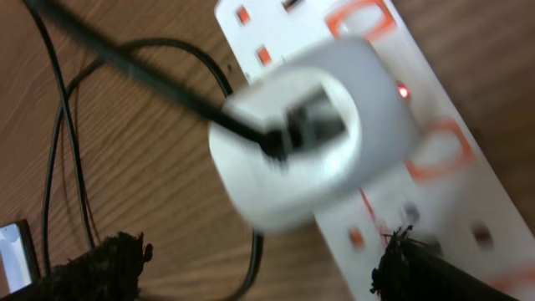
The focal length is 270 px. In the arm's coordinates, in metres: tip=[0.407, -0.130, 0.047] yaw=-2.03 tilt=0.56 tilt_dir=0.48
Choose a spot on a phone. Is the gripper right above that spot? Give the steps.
Phone: pixel (17, 252)
Spot straight below the gripper: (312, 205)
Error right in the picture ≈ -0.349 m
Error up in the picture ≈ -0.110 m
Picture right, in the arm's axes = (cos(yaw), sin(yaw)) = (cos(-2.03), sin(-2.03)) = (-0.443, -0.896)
Picture up, in the arm's axes = (-sin(yaw), cos(yaw)) = (0.896, -0.443)
Move = error right * picture right + error up * picture up = -0.349 * (-0.443, -0.896) + (-0.110) * (0.896, -0.443) = (0.056, 0.361) m
New position = tip + move = (0.407, -0.130) + (0.056, 0.361) = (0.463, 0.231) m
Length of the move = sqrt(0.056^2 + 0.361^2) = 0.365 m
Lined up (within 0.02 m)? 0.365 >= 0.02, so no
